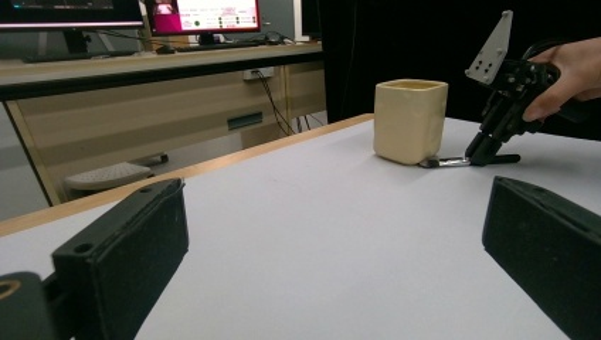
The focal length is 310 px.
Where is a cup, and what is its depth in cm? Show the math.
Pixel: (410, 119)
Endpoints: (374, 119), (443, 124)
Apparent size = √((443 − 374)² + (124 − 119)²) = 69 px
Real size ≈ 9.8 cm
Distance = focal length × real size ÷ apparent size = 310 × 9.8 ÷ 69 = 44.0 cm
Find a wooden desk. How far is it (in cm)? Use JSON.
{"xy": [162, 106], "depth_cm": 135.9}
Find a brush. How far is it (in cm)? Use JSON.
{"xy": [442, 162], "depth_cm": 43.8}
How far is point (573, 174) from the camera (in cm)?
39.7
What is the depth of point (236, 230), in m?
0.325
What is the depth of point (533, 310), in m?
0.213
